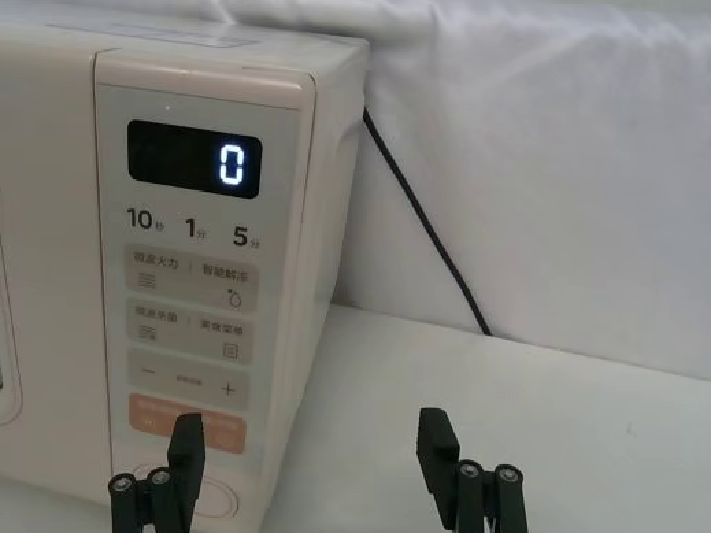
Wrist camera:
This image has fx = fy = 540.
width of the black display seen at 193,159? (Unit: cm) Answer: 2.3
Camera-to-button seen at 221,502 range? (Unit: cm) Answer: 27.4
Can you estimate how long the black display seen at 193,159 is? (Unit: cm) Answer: 5.3
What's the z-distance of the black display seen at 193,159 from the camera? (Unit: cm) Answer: 20.3
